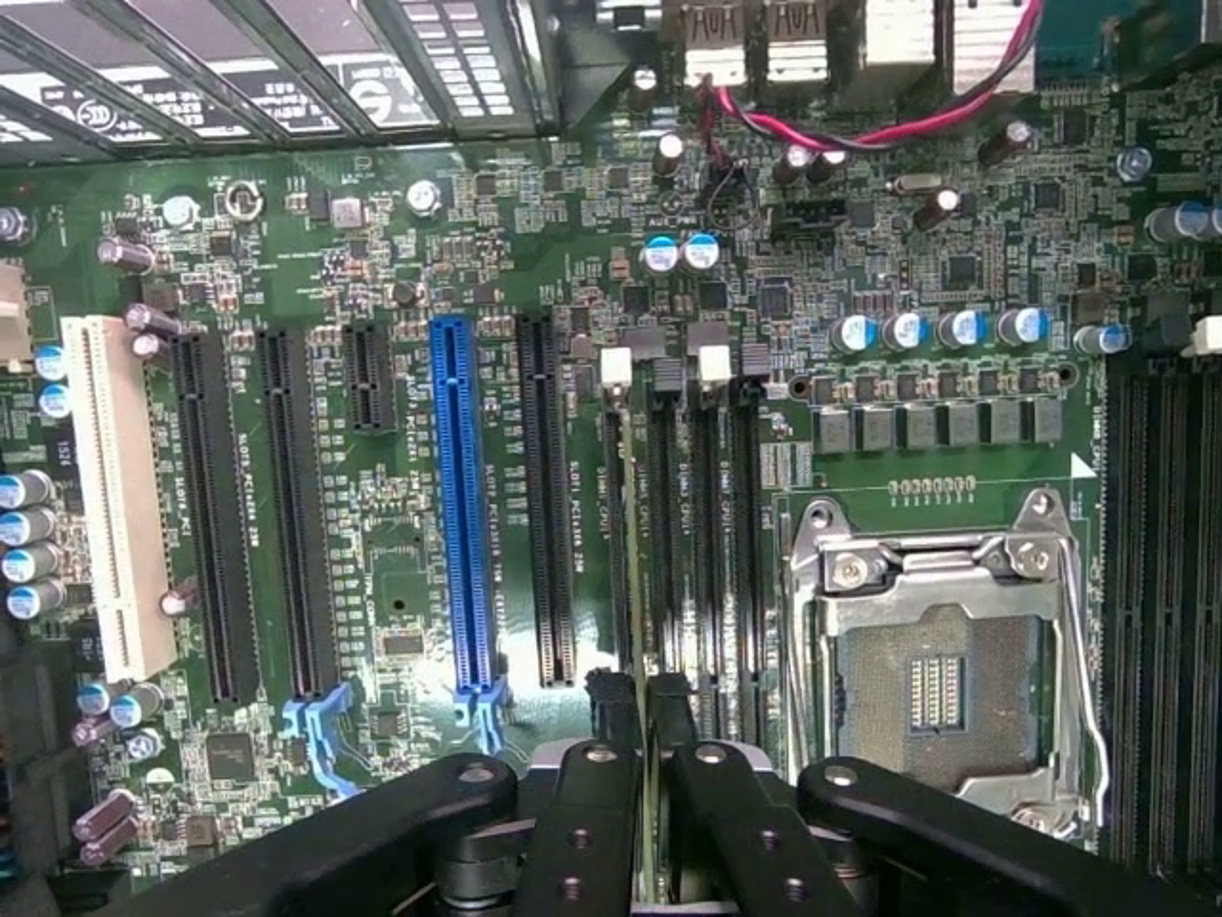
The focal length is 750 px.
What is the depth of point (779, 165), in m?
0.173
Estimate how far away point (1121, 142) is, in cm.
18.1
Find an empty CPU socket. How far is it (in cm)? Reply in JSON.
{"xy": [946, 671], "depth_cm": 19.1}
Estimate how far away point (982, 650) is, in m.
0.190
